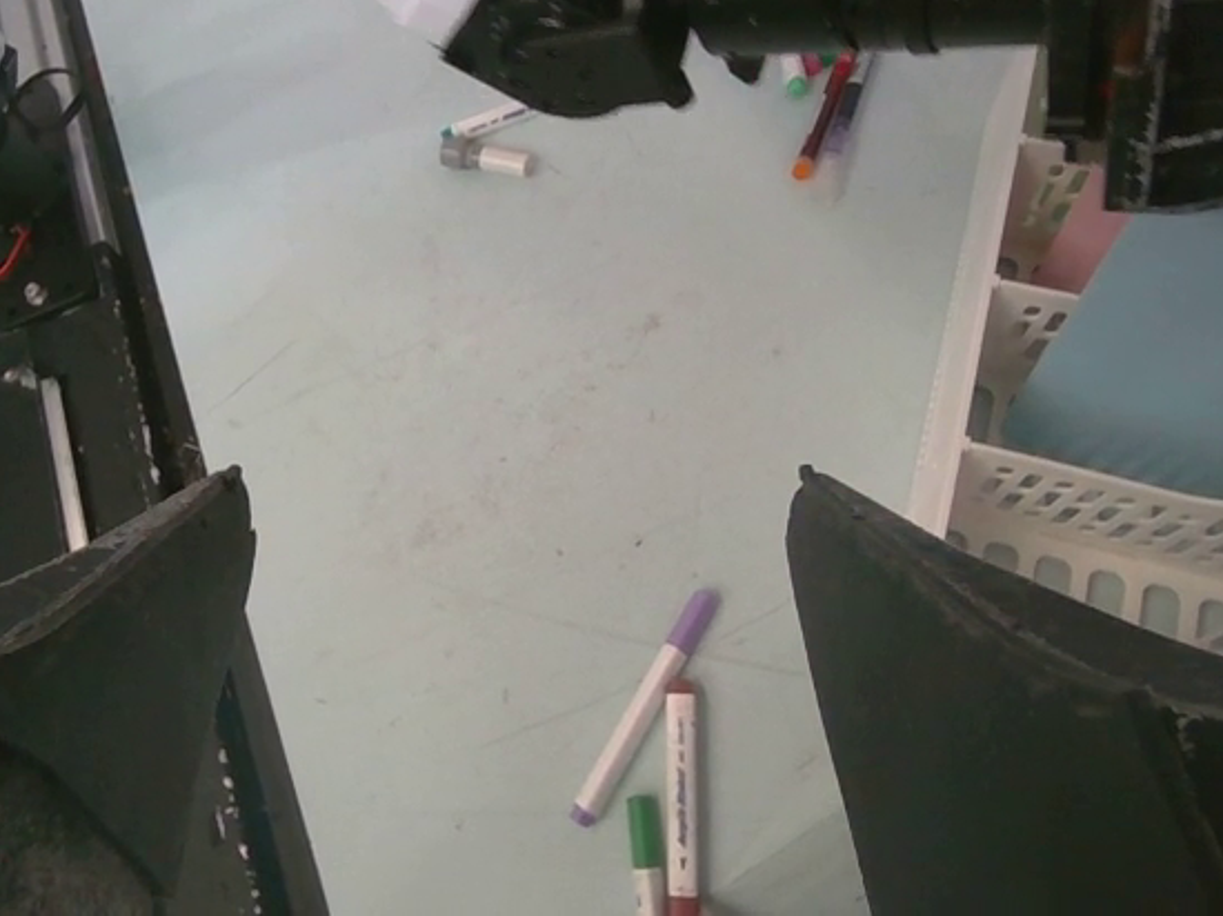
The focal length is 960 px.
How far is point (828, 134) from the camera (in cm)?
57.4
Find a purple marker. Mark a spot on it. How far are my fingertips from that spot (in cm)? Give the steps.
Where the fingertips would meet: at (517, 491), depth: about 14.9 cm
Purple marker: at (688, 632), depth: about 46.8 cm
Forward = object depth - fingertip depth = 46.8 - 14.9 = 31.9 cm
Right of the fingertips: about 8.0 cm
Down from the fingertips: about 10.5 cm
Distance = sqrt(forward^2 + right^2 + down^2) = sqrt(31.9^2 + 8.0^2 + 10.5^2) = 34.5 cm
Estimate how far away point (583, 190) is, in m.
0.589
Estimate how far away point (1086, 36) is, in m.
0.239
